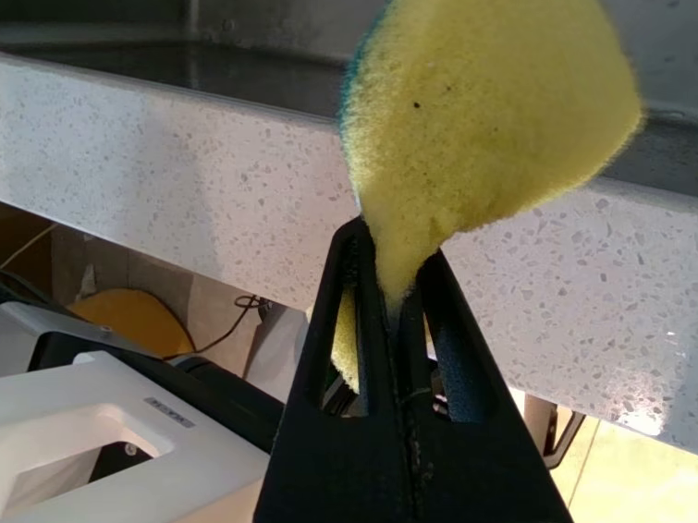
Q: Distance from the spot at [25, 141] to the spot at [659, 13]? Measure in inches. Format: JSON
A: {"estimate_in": 17.5}
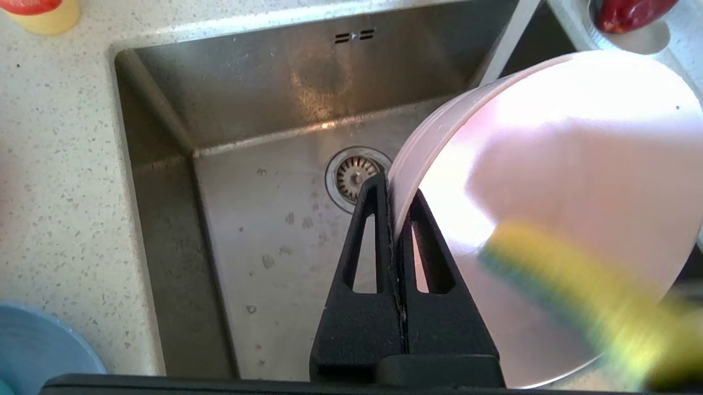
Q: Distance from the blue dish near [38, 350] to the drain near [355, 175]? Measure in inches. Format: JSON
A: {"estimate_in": 15.6}
